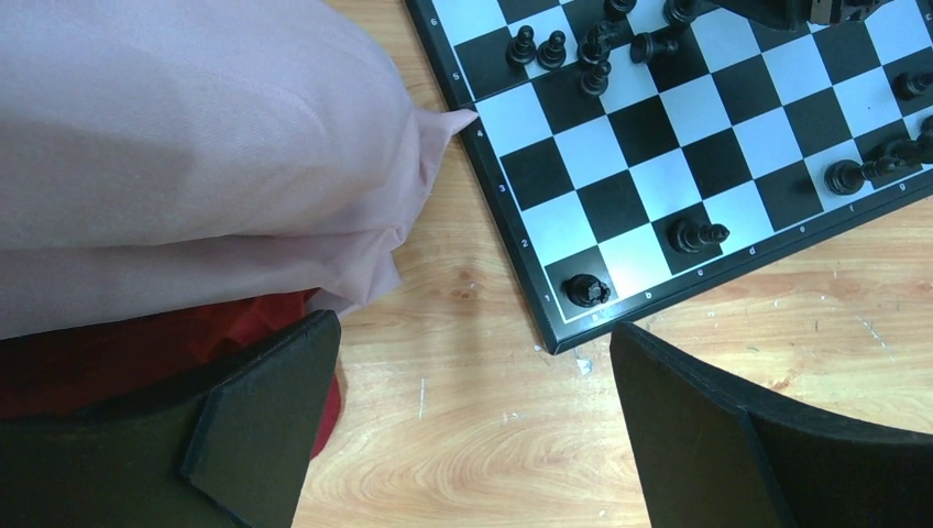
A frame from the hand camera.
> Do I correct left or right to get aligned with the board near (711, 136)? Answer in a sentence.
To center on the board near (711, 136), the arm must translate right.
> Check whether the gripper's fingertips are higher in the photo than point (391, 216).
No.
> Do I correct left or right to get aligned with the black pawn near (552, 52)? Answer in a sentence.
To center on the black pawn near (552, 52), the arm must translate right.
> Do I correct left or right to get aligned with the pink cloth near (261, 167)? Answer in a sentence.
To center on the pink cloth near (261, 167), the arm must translate left.
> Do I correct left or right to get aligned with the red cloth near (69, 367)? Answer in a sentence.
To center on the red cloth near (69, 367), the arm must translate left.
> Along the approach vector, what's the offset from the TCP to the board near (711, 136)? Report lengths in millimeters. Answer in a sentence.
The remaining forward travel before the fingers are even with the board near (711, 136) is 143 mm.
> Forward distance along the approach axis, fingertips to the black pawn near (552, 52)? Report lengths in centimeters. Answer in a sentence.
Looking down the gripper's axis, the fingertips are behind the black pawn near (552, 52) by 16.5 cm.
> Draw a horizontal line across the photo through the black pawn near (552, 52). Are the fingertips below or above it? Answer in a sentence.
In the photo, the fingertips are below the black pawn near (552, 52).
